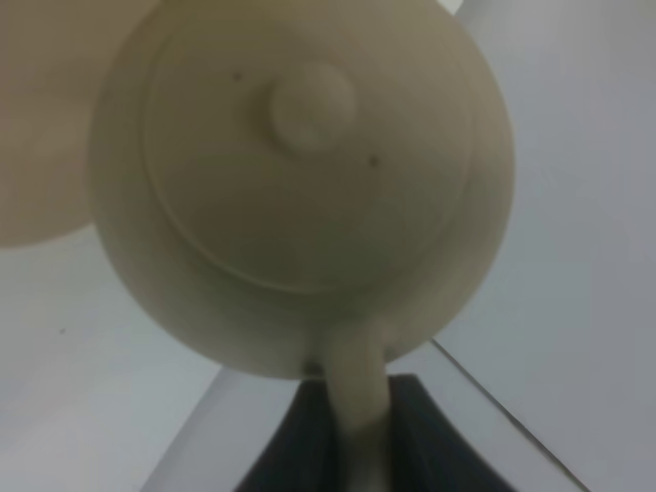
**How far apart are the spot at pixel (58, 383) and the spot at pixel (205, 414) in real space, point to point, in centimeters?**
about 28.6cm

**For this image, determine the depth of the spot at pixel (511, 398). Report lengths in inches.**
about 18.6in

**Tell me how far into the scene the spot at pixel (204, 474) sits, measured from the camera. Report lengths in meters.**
about 0.641m

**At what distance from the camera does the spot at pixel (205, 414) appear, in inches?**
about 24.7in

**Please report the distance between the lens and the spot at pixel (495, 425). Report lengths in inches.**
about 18.9in

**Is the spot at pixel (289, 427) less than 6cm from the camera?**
no

